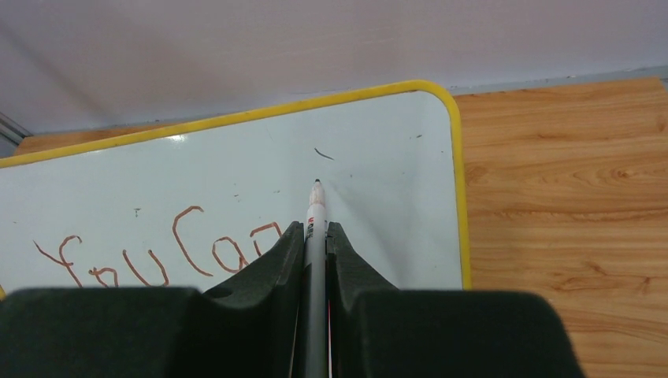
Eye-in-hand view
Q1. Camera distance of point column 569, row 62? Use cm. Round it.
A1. I'd estimate 46 cm.

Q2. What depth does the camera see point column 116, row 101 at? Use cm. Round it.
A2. I'd say 60 cm.

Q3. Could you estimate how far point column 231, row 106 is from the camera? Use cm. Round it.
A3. It's 59 cm away.

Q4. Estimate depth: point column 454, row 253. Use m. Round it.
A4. That's 0.21 m.

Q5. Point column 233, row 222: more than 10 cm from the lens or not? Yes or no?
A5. yes

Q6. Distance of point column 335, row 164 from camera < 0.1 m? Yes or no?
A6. no

